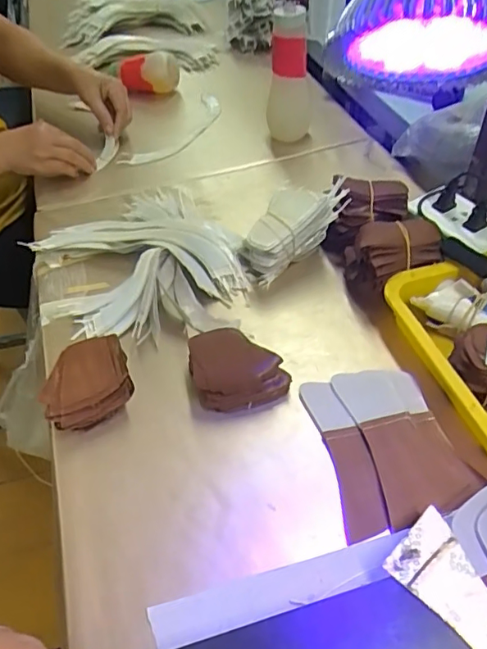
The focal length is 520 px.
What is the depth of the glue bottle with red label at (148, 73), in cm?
98.0
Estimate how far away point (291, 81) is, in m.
0.761
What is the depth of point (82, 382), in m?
0.494
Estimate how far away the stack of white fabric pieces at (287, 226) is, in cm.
61.6
